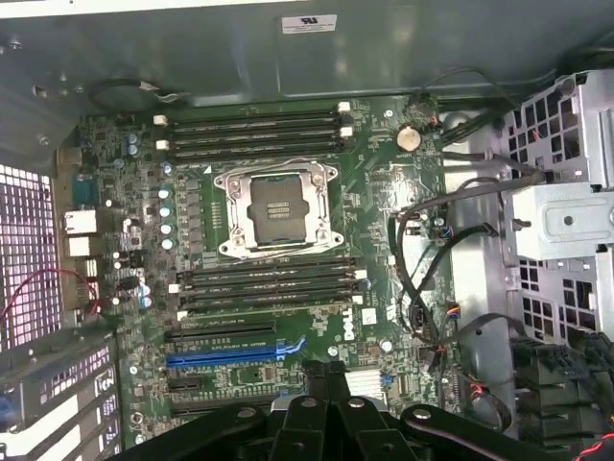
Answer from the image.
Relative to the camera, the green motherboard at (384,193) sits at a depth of 0.32 metres.
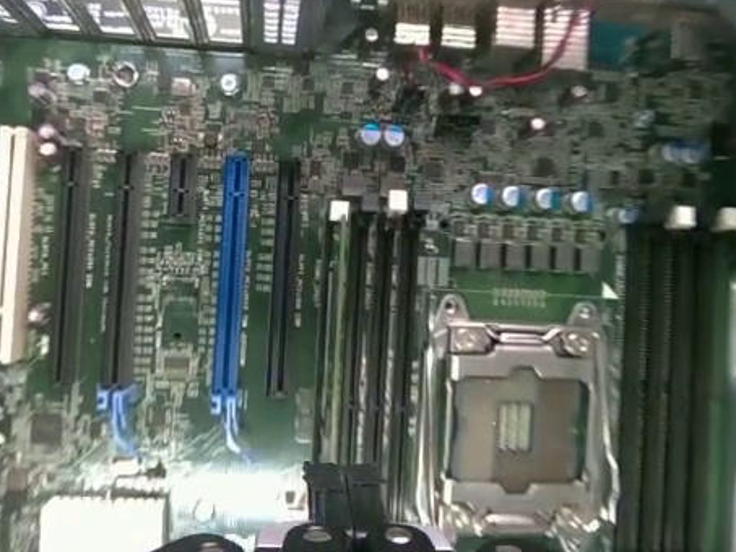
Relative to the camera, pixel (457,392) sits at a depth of 0.26 metres.
